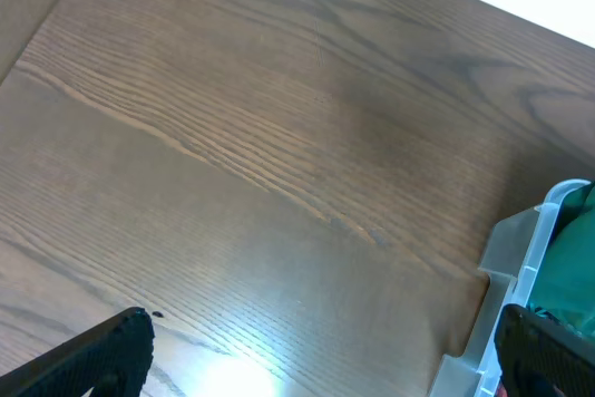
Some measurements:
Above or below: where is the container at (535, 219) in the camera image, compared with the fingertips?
Above

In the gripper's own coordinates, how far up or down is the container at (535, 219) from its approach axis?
0.081 m down

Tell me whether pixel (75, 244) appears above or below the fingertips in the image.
Above

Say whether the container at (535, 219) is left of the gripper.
No

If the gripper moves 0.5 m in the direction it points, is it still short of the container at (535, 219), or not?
No

